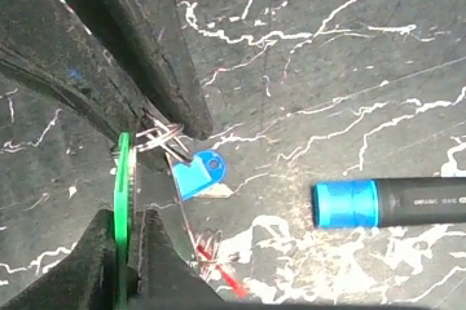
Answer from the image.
If this photo were printed mirror-reversed across a two-page spread, which page would the blue cap near (343, 200) be on, left or right?

left

Gust hitting the blue cap near (343, 200) on its centre-facing side: would it move right or left in the photo?

right

